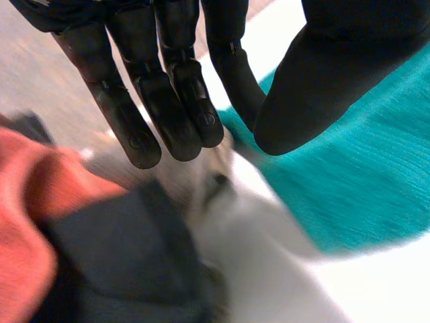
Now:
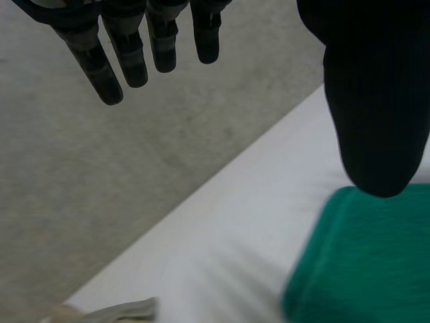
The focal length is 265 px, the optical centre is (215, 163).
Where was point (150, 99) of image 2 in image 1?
out of view
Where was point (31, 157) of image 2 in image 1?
out of view
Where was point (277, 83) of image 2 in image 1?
out of view
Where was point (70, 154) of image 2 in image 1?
out of view
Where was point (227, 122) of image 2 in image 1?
out of view
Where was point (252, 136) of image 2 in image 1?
out of view
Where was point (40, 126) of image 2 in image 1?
out of view
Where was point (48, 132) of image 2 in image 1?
out of view
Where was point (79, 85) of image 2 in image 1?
out of view
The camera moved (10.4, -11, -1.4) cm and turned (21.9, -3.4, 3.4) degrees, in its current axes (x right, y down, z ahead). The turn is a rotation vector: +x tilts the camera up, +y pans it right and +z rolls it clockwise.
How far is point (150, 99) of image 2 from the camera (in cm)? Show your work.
Same point in image 1: out of view, so can't triangulate
Depth by eye ~ 66.8 cm
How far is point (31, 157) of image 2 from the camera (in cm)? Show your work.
Same point in image 1: out of view, so can't triangulate
Depth by eye ~ 56.7 cm
